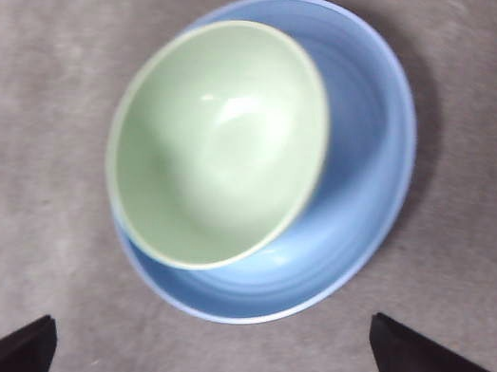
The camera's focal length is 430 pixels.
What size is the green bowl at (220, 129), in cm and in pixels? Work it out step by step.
Physical size: about 13.6 cm
Opposite edges: (217, 23), (217, 266)
Apparent size = 266 - 23 = 243 px
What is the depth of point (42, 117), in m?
0.398
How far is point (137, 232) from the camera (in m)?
0.258
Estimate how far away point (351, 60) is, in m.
0.248
